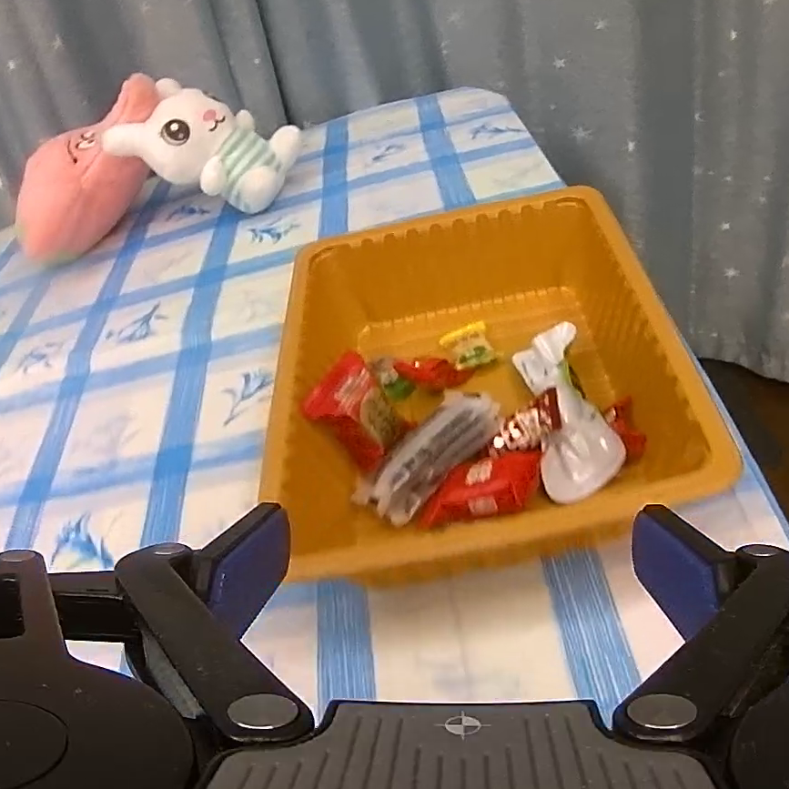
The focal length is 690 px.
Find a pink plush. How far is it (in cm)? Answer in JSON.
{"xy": [76, 188], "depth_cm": 61.8}
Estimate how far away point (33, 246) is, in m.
0.601
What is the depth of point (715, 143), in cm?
106.5
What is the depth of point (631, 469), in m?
0.349
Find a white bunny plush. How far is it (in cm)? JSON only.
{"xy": [192, 139], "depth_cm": 60.1}
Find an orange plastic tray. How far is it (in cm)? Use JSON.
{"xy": [536, 262], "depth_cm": 47.7}
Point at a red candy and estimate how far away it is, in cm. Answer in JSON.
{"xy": [349, 402], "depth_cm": 36.4}
